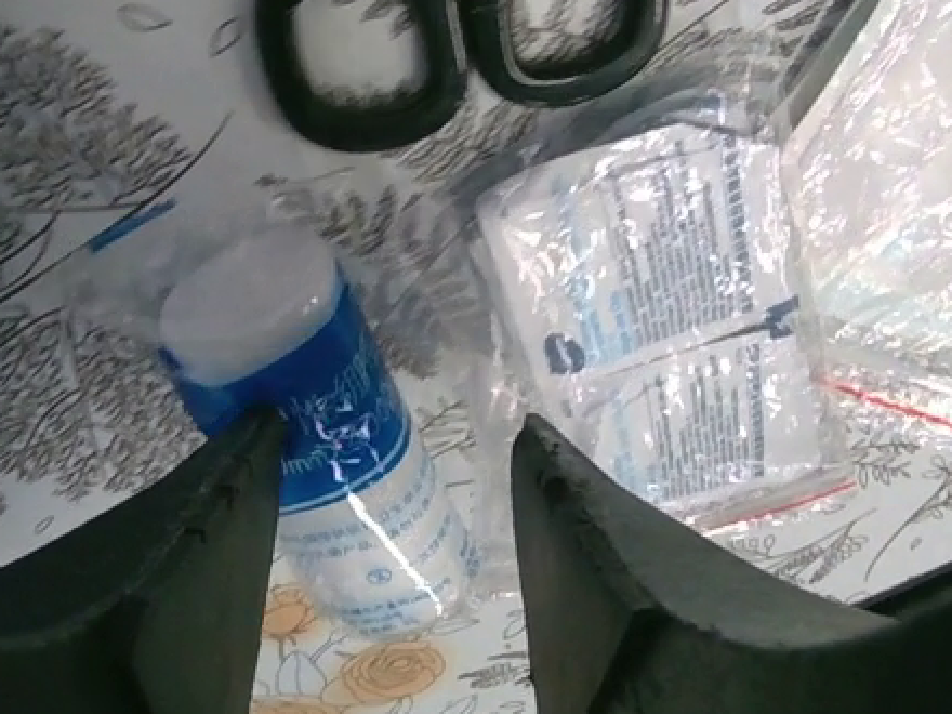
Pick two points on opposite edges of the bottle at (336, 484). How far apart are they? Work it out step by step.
Real size ≈ 7.7 cm
Opposite edges: (220, 252), (410, 633)
Apparent size = sqrt((410 - 220)^2 + (633 - 252)^2) = 426 px
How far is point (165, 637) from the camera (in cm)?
7.2
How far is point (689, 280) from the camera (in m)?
0.169
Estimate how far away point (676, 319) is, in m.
0.173
